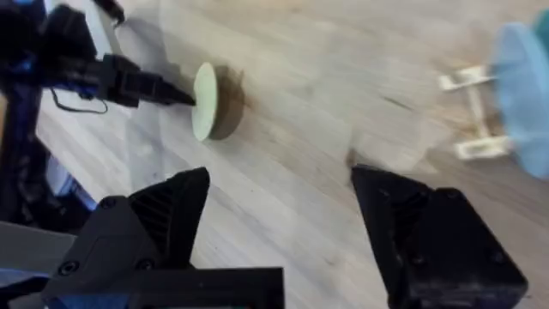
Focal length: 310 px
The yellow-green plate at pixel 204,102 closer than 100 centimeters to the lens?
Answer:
Yes.
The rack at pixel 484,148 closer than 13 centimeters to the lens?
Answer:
No.
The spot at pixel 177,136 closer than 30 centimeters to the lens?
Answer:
No.
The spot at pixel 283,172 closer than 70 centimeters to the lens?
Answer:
Yes.
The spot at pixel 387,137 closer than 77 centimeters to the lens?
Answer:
Yes.
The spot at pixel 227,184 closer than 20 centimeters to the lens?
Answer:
No.
